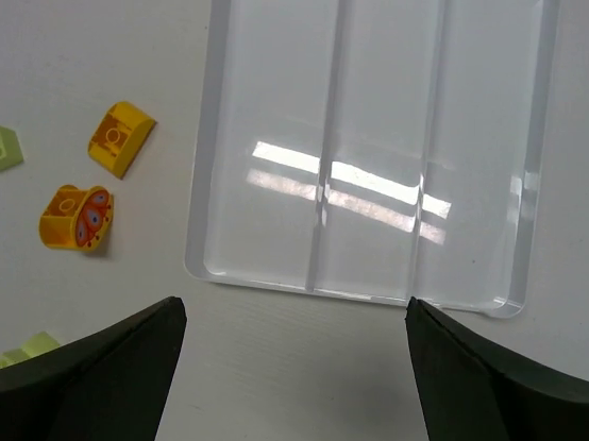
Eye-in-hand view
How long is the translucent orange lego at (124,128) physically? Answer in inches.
That's around 2.3 in.
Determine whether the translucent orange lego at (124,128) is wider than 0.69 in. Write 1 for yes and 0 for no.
1
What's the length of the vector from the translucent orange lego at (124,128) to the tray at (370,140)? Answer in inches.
It's about 8.5 in.
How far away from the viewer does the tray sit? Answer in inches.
Roughly 13.6 in from the viewpoint.
